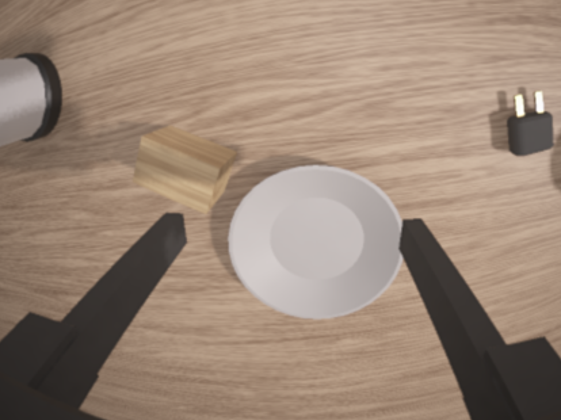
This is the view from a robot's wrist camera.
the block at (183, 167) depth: 0.220 m
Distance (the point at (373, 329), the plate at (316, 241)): 0.124 m
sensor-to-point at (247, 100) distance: 0.245 m
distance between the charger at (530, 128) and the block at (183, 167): 0.267 m
